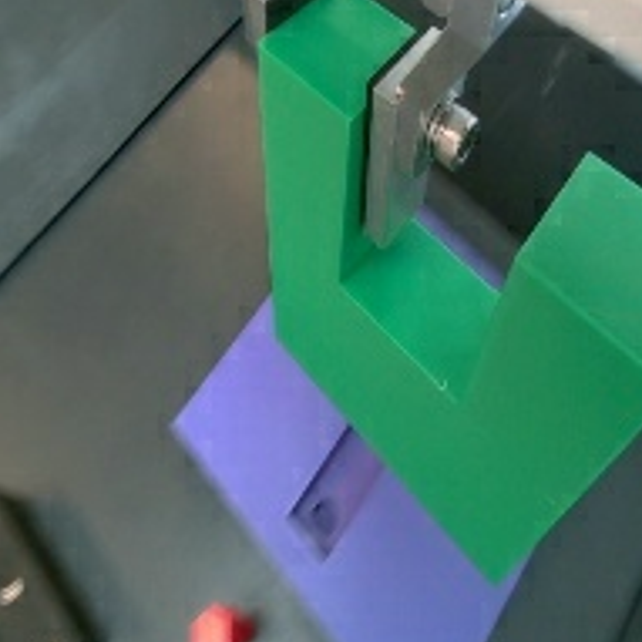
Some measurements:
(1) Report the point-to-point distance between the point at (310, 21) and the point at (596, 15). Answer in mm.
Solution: around 78 millimeters
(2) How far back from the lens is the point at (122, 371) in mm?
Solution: around 460 millimeters
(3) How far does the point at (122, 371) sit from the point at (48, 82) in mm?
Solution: around 227 millimeters
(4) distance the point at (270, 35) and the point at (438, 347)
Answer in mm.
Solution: around 75 millimeters
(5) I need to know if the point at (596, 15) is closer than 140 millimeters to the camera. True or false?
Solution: true
